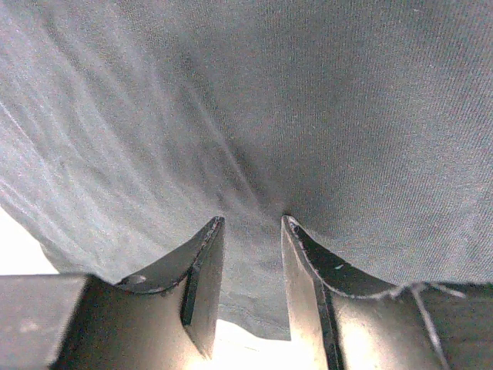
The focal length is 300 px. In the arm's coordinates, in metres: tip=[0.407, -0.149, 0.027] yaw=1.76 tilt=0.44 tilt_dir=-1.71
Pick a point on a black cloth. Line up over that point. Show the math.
Black cloth: at (156, 117)
Going straight down, the gripper lands at: (256, 217)
Offset right in the image ≈ -0.048 m
Offset up in the image ≈ 0.048 m
Image right, in the arm's axes = (cos(yaw), sin(yaw)) = (cos(1.76), sin(1.76)) = (-0.188, 0.982)
Image up, in the arm's axes = (-sin(yaw), cos(yaw)) = (-0.982, -0.188)
Move = offset right × image right + offset up × image up = -0.048 × (-0.188, 0.982) + 0.048 × (-0.982, -0.188) = (-0.038, -0.056) m
Target = tip + move = (0.407, -0.149) + (-0.038, -0.056) = (0.369, -0.205) m
Length of the move = √((-0.038)² + (-0.056)²) = 0.068 m
Already lined up (within 0.02 m)? 0.068 ≥ 0.02, so no
